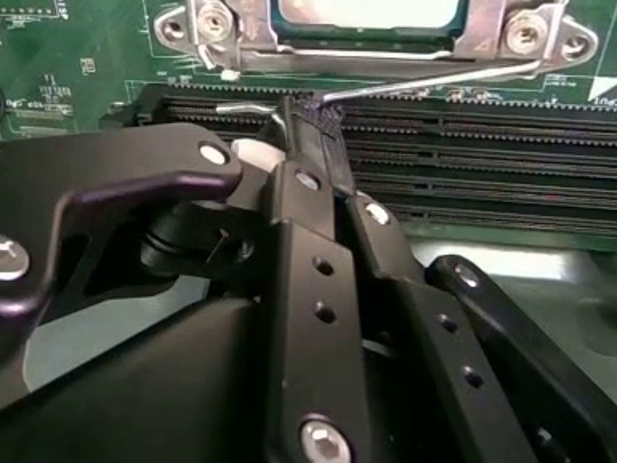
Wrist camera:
Of the point at (x=61, y=21) and the point at (x=189, y=364), the lower depth value goes to the point at (x=189, y=364).
Seen from the camera, the point at (x=489, y=412) lies at a depth of eight centimetres.
Of the point at (x=550, y=244) and the point at (x=125, y=422), the one nearer the lens is the point at (x=125, y=422).
From the point at (x=125, y=422) to the point at (x=550, y=244) it is fifteen centimetres.
In this image, the depth of the point at (x=114, y=406) is roughly seven centimetres.
Measured point to point, the point at (x=189, y=364) and the point at (x=88, y=79) are twelve centimetres apart.
